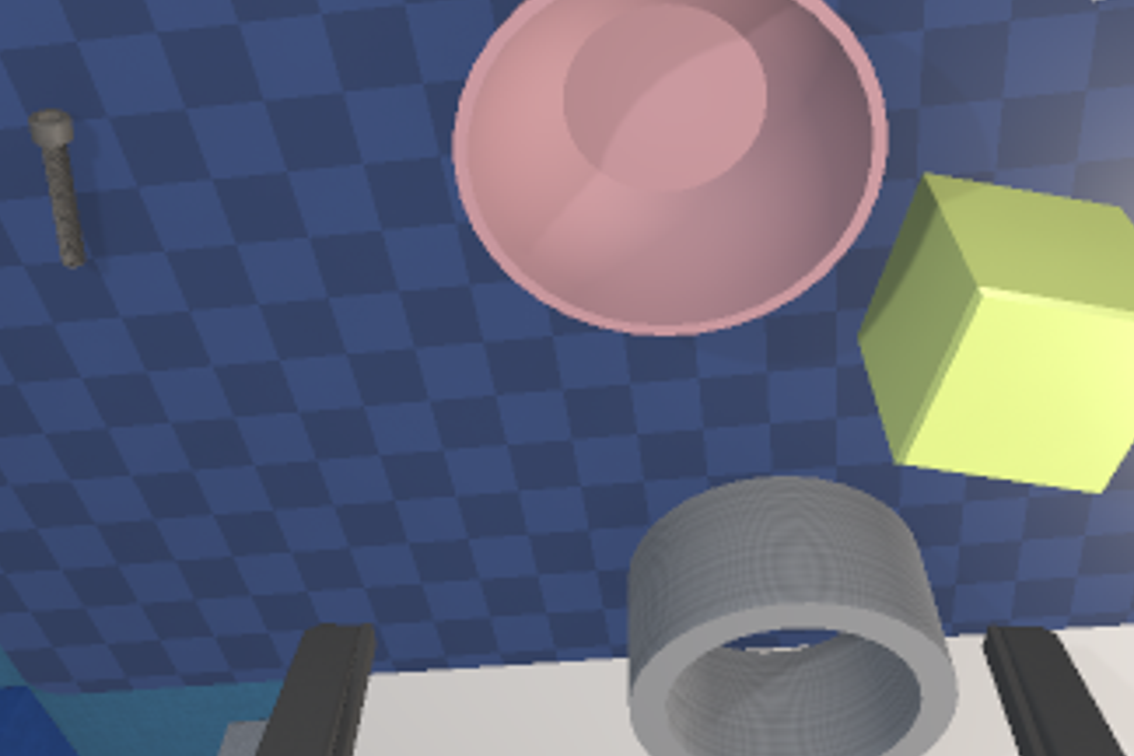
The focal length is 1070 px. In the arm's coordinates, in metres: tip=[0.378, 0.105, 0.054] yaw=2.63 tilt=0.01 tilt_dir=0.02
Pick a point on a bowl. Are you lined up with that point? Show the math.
Bowl: pixel (670, 141)
Where the gripper would land: (652, 111)
Error right in the picture ~ 0.004 m
Error up in the picture ~ -0.008 m
Picture right, in the arm's axes = (cos(yaw), sin(yaw)) = (cos(2.63), sin(2.63)) = (-0.872, 0.490)
Picture up, in the arm's axes = (-sin(yaw), cos(yaw)) = (-0.490, -0.872)
Move = error right * picture right + error up * picture up = 0.004 * (-0.872, 0.490) + (-0.008) * (-0.490, -0.872) = (0.000, 0.009) m
Goal = tip + move = (0.378, 0.105) + (0.000, 0.009) = (0.378, 0.114) m
Length of the move = sqrt(0.000**2 + 0.009**2) = 0.009 m
Lined up (within 0.02 m)? 0.009 < 0.02, so yes
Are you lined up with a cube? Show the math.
Cube: pixel (1020, 334)
Where the gripper would land: (652, 111)
Error right in the picture ~ 0.080 m
Error up in the picture ~ -0.028 m
Picture right, in the arm's axes = (cos(yaw), sin(yaw)) = (cos(2.63), sin(2.63)) = (-0.872, 0.490)
Picture up, in the arm's axes = (-sin(yaw), cos(yaw)) = (-0.490, -0.872)
Move = error right * picture right + error up * picture up = 0.080 * (-0.872, 0.490) + (-0.028) * (-0.490, -0.872) = (-0.056, 0.064) m
Goal = tip + move = (0.378, 0.105) + (-0.056, 0.064) = (0.322, 0.169) m
Length of the move = sqrt((-0.056)**2 + 0.064**2) = 0.085 m
Lined up (within 0.02 m)? 0.085 >= 0.02, so no
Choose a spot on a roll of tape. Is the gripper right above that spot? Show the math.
Roll of tape: pixel (799, 694)
Where the gripper would land: (652, 111)
Error right in the picture ~ 0.056 m
Error up in the picture ~ -0.210 m
Picture right, in the arm's axes = (cos(yaw), sin(yaw)) = (cos(2.63), sin(2.63)) = (-0.872, 0.490)
Picture up, in the arm's axes = (-sin(yaw), cos(yaw)) = (-0.490, -0.872)
Move = error right * picture right + error up * picture up = 0.056 * (-0.872, 0.490) + (-0.210) * (-0.490, -0.872) = (0.054, 0.211) m
Goal = tip + move = (0.378, 0.105) + (0.054, 0.211) = (0.432, 0.316) m
Length of the move = sqrt(0.054**2 + 0.211**2) = 0.218 m
Lined up (within 0.02 m)? 0.218 >= 0.02, so no
